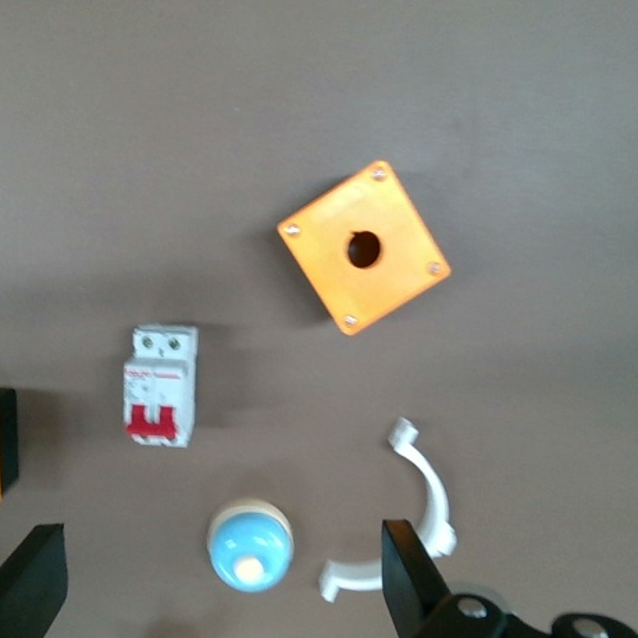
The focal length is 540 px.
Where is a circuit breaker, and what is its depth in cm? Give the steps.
Pixel: (161, 369)
Opposite edges: (156, 444), (162, 326)
Apparent size = sqrt((162 - 156)^2 + (444 - 326)^2) = 118 px
True size: about 7.6 cm
Depth = focal length * true size / apparent size = 540 * 7.6 / 118 = 34.8 cm
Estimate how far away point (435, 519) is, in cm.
39.8
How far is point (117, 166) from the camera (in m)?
0.37
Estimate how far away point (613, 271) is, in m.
0.37
